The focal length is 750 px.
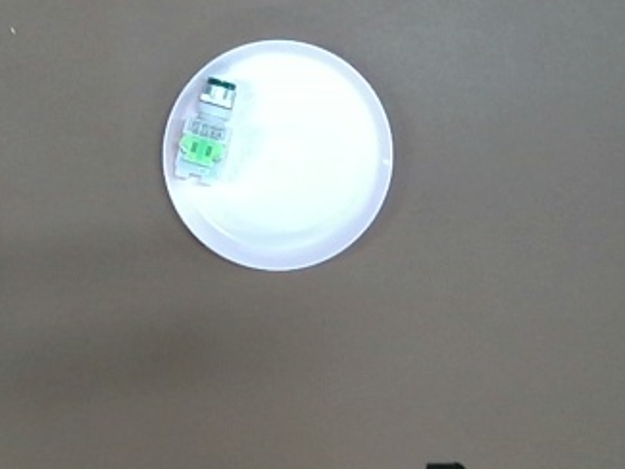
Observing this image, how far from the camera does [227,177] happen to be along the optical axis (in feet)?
2.001

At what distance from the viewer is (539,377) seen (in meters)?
0.647

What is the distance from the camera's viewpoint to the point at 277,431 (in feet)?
2.114

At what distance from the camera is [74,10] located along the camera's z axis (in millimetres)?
587

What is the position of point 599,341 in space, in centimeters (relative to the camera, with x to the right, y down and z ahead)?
(23.9, 8.9, 64.5)

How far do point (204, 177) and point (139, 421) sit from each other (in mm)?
221

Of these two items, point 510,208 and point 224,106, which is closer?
point 224,106

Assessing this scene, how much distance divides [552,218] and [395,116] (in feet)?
0.509

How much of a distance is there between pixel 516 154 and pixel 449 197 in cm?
6.4

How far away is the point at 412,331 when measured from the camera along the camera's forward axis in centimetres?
63.6

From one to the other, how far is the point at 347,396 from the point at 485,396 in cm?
11.7

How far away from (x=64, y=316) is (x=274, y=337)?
0.589 feet

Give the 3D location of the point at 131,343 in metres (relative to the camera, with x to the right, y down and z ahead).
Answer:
(-0.155, 0.093, 0.628)

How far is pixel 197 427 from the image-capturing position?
2.104 feet

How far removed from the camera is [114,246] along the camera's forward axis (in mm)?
616

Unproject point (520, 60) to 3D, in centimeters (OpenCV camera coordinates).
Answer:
(16.7, -14.1, 60.9)

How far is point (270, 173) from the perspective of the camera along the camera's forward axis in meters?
0.611

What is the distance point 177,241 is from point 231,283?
57 millimetres

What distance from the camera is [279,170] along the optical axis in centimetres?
61.1

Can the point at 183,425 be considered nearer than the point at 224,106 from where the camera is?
No
